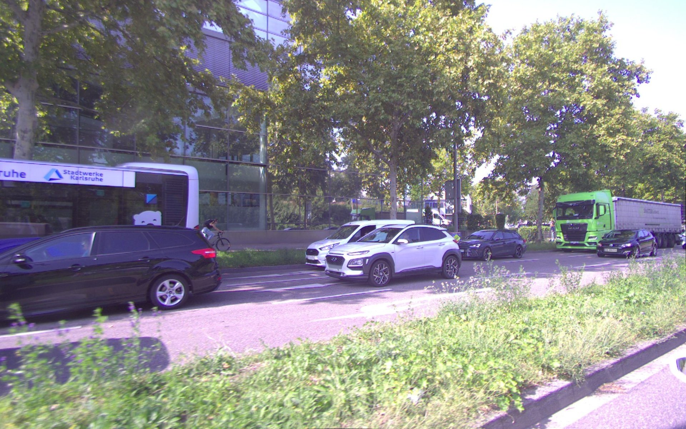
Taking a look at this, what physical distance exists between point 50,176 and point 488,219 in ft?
125

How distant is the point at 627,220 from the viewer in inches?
954

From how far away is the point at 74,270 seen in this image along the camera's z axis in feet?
18.1

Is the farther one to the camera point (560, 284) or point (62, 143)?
point (62, 143)

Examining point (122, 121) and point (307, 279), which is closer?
point (307, 279)

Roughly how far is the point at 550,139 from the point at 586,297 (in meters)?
20.5

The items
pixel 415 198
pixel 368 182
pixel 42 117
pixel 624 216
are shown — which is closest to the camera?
pixel 42 117

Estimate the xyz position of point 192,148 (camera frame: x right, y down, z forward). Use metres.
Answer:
(-12.14, -5.24, 27.81)

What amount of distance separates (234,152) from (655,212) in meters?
34.0

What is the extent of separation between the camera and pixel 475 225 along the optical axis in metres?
37.3

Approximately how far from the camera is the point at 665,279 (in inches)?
265

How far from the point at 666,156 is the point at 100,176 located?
136 feet

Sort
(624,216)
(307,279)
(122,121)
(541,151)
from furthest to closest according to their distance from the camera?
(624,216)
(541,151)
(122,121)
(307,279)

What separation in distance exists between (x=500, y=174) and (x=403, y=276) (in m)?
18.5

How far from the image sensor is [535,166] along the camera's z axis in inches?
864

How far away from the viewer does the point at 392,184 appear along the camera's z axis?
18703mm

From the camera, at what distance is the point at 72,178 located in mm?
7754

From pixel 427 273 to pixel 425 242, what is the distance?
61.1 inches

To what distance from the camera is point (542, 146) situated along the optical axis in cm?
2331

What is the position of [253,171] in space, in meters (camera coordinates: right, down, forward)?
(-8.59, -4.09, 32.67)

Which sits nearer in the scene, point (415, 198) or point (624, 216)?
point (624, 216)

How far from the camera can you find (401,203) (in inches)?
1519

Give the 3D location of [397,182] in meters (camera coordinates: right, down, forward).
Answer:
(3.09, -1.98, 21.10)
